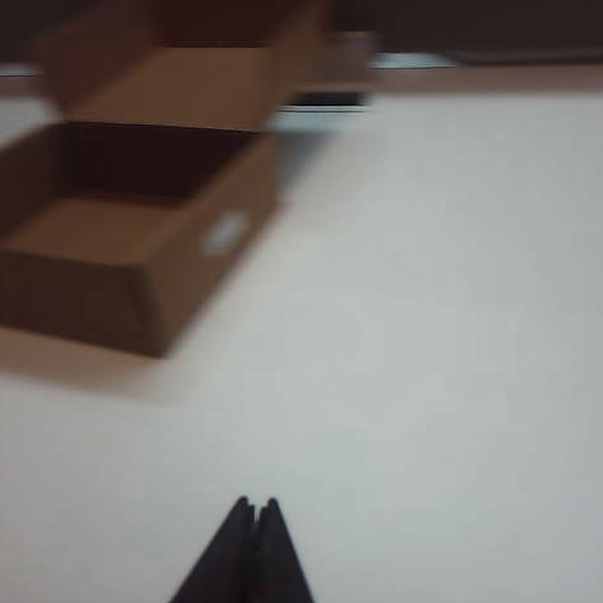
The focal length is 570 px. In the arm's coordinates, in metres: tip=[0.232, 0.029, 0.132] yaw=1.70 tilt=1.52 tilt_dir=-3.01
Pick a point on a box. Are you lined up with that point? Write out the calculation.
Box: pixel (106, 240)
Spot straight below the gripper: below the image
Error right in the image ≈ -0.158 m
Error up in the image ≈ 0.318 m
Image right, in the arm's axes = (cos(yaw), sin(yaw)) = (cos(1.70), sin(1.70)) = (-0.129, 0.992)
Image up, in the arm's axes = (-sin(yaw), cos(yaw)) = (-0.992, -0.129)
Move = error right · image right + error up · image up = -0.158 · (-0.129, 0.992) + 0.318 · (-0.992, -0.129) = (-0.295, -0.198) m
Goal = tip + move = (0.232, 0.029) + (-0.295, -0.198) = (-0.063, -0.169) m
Distance to move = √((-0.295)² + (-0.198)²) = 0.355 m
Lined up (within 0.02 m)? 0.355 ≥ 0.02, so no
